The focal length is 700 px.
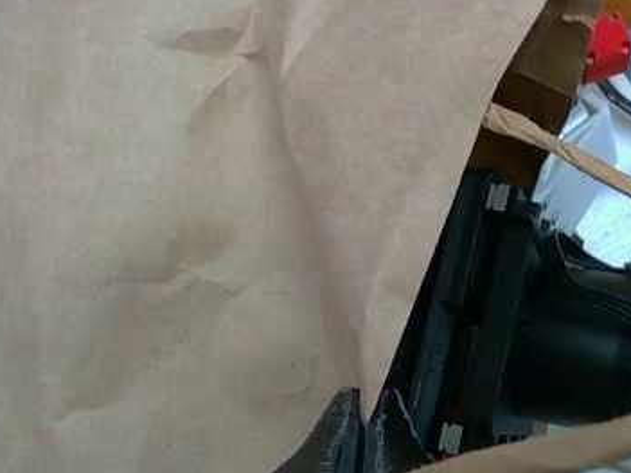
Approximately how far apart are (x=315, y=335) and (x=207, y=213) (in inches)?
1.94

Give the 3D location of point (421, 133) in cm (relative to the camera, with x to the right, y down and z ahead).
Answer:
(2.2, -2.1, 14.2)

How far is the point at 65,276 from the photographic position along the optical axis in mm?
211

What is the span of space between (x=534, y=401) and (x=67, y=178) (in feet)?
0.527

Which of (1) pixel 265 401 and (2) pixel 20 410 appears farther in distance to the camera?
(2) pixel 20 410

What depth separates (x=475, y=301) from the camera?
0.707ft

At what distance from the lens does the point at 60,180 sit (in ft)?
0.724

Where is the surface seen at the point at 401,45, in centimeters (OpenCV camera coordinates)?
(1.9, -4.1, 15.1)

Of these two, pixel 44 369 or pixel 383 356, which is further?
pixel 44 369

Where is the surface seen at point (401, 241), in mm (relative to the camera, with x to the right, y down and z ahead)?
(17, 1, 134)

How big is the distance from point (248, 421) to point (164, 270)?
50 mm

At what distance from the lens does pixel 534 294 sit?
221 millimetres

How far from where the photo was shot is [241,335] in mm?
178

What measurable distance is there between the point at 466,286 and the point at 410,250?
0.275 feet

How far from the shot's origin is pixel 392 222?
13.6 cm

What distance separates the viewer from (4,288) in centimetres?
22.0

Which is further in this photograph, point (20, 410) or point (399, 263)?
point (20, 410)

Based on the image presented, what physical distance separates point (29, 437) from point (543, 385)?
155 mm

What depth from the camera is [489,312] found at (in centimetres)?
20.9

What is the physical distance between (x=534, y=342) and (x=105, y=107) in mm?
151

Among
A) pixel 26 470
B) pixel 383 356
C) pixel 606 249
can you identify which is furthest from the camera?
pixel 606 249

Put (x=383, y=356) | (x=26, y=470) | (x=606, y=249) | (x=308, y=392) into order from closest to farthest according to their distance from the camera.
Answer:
(x=383, y=356) → (x=308, y=392) → (x=26, y=470) → (x=606, y=249)

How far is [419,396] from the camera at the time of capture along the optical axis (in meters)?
0.210
